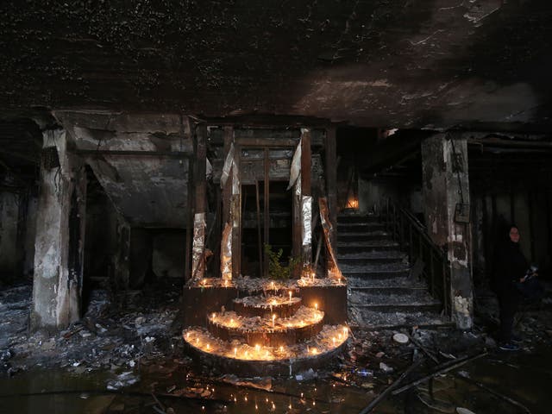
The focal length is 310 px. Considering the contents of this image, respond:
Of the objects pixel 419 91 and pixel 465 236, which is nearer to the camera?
pixel 419 91

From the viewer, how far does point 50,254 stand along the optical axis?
570cm

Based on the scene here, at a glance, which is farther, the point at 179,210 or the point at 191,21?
the point at 179,210

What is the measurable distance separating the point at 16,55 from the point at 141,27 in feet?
5.61

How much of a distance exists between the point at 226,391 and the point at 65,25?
4.40 meters

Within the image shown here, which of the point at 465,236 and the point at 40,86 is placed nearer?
the point at 40,86

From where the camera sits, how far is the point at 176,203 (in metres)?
7.99

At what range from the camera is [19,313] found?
6793 mm

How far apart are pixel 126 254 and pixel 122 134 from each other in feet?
13.3

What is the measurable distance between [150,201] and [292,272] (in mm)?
4206

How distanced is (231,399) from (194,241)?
2803mm

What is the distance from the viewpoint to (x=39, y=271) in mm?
5664

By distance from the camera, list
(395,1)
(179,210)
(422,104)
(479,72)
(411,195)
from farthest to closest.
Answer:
(411,195), (179,210), (422,104), (479,72), (395,1)

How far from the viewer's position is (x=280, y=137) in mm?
6602

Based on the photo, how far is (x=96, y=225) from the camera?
10.3m

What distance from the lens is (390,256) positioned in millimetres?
7773

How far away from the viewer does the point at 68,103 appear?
500cm

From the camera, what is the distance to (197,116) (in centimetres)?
588

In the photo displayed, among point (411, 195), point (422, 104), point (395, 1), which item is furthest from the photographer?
point (411, 195)

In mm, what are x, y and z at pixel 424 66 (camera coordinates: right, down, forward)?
(1876, -1768, 3922)

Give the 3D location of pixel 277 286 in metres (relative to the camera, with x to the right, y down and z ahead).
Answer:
(0.02, 1.38, 5.38)

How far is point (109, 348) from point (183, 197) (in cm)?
373

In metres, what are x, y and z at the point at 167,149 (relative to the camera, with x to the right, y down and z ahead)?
(-2.31, -1.22, 6.63)
